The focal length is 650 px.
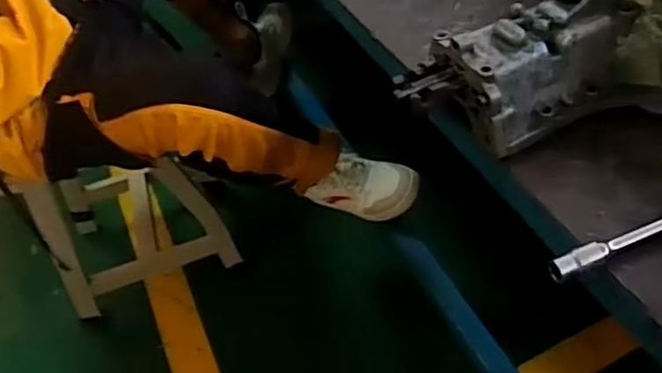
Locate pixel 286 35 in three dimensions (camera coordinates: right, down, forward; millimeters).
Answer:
(-103, -373, 1635)

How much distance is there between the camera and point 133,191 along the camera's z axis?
5.172ft

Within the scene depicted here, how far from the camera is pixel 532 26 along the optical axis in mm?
590

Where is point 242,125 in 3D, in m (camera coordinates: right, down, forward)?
(-0.107, -0.075, 0.827)

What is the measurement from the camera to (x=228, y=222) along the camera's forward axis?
1.499 m

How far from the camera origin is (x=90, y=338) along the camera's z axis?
148.0cm

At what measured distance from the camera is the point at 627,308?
470mm

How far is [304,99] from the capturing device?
4.912 feet

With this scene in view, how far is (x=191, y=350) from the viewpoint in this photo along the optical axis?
1.396 m

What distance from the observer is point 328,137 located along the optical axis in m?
0.975

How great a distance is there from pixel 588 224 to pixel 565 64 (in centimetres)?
16.1

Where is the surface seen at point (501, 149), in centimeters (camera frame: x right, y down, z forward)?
(15.7, -3.4, 57.9)

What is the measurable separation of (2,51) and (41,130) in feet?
0.436

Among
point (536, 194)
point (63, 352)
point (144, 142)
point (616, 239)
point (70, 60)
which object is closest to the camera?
point (616, 239)

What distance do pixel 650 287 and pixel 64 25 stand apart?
2.858 ft

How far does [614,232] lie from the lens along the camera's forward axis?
0.505 m

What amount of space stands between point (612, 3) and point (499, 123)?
0.536 feet

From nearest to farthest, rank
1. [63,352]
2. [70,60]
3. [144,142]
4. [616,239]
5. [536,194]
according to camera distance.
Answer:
[616,239] → [536,194] → [144,142] → [70,60] → [63,352]

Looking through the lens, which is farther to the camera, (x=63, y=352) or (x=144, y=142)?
(x=63, y=352)

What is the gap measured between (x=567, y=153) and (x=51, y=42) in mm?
754

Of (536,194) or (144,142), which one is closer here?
(536,194)

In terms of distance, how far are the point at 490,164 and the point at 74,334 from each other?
3.917ft
